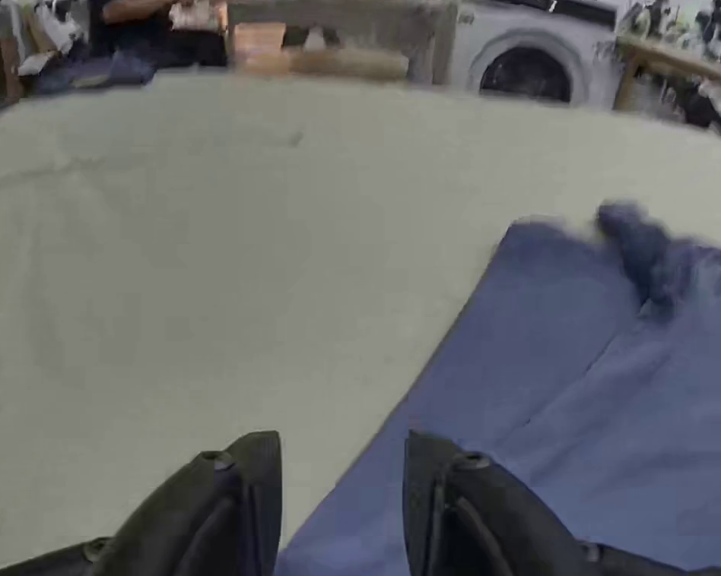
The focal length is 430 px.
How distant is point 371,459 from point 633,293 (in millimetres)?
297

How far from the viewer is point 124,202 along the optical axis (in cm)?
41.1

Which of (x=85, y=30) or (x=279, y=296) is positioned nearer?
(x=279, y=296)

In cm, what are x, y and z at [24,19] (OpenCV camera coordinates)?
(-341.9, -266.7, 291.5)

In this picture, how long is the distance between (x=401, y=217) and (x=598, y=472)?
0.30m

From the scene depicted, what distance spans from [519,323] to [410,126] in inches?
17.04

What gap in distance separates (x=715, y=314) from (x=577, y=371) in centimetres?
20.2

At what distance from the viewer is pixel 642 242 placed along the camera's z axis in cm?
38.8

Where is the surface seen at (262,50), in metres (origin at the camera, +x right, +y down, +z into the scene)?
(-0.423, -1.031, 1.659)

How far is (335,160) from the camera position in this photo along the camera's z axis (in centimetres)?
52.9

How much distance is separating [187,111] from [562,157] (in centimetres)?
61.7

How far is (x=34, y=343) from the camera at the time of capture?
261mm

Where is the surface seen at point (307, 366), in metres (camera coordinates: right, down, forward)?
(-0.035, 0.053, 0.286)

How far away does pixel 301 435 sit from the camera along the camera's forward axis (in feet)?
0.81

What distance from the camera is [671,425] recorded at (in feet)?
0.86

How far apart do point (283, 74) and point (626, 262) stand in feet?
4.84

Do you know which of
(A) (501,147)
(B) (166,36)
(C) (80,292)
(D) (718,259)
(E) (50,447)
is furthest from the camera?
(B) (166,36)

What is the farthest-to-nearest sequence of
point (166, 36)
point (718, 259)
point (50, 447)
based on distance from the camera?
1. point (166, 36)
2. point (718, 259)
3. point (50, 447)

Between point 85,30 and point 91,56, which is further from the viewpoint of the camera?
point 85,30

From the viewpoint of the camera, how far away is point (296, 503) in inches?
8.51

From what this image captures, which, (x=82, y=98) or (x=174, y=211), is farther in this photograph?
(x=82, y=98)

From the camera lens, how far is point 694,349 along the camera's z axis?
314mm

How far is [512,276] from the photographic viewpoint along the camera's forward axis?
0.37 meters
